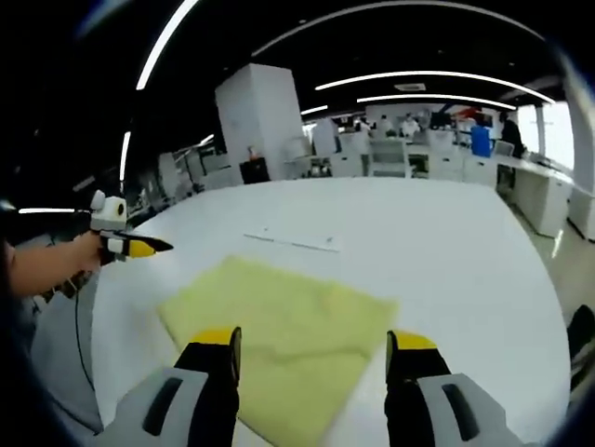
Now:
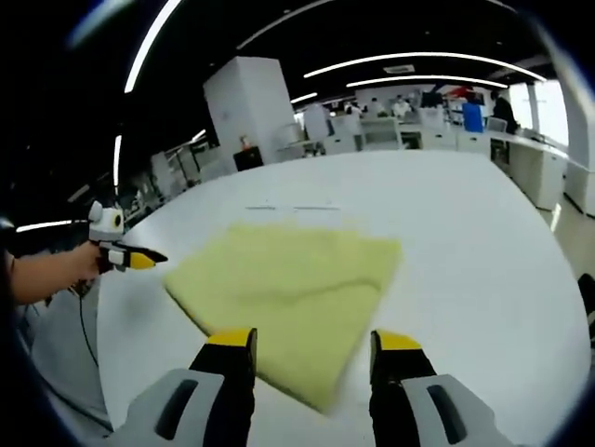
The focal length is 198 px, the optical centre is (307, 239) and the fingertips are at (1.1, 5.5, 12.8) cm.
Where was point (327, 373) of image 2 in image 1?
[307, 435]
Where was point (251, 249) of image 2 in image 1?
[245, 290]
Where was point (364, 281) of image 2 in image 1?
[353, 349]
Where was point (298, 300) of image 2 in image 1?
[287, 362]
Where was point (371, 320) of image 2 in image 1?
[353, 393]
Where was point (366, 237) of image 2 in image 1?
[361, 292]
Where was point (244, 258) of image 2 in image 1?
[237, 300]
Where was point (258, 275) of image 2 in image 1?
[250, 324]
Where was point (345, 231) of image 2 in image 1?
[340, 282]
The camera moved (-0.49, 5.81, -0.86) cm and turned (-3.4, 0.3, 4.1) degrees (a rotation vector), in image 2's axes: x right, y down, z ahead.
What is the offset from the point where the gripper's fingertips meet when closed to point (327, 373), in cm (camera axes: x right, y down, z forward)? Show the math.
Match in image 1: (307, 435)
Lens distortion: too large to triangulate
Depth by eye ~ 12.7 cm
Right of the camera ~ 1.5 cm
Down from the camera ~ 10.3 cm
From the fingertips = (right, down, depth) - fingertips = (1.5, 10.3, 12.7) - (1.1, 5.5, 12.8) = (0.4, 4.8, -0.1) cm
Would the fingertips close on that exact spot? no
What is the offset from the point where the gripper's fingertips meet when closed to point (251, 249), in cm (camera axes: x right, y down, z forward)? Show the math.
Match in image 1: (245, 290)
Lens distortion: too large to triangulate
Depth by eye ~ 32.6 cm
Right of the camera ~ -9.5 cm
Down from the camera ~ 1.7 cm
From the fingertips = (right, down, depth) - fingertips = (-9.5, 1.7, 32.6) - (1.1, 5.5, 12.8) = (-10.6, -3.8, 19.8) cm
Would the fingertips close on that exact spot? no
